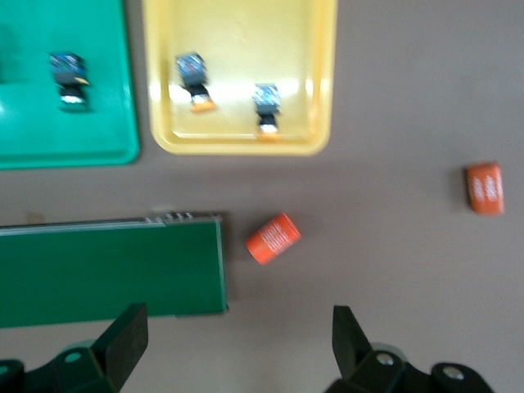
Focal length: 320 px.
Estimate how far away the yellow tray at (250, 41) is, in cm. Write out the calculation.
True size ~ 26.7 cm
Opposite edges: (148, 77), (332, 77)
Apparent size = 332 - 148 = 184 px
Depth = focal length * true size / apparent size = 320 * 26.7 / 184 = 46.4 cm
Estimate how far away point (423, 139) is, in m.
0.520
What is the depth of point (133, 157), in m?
0.481
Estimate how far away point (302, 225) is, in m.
0.544
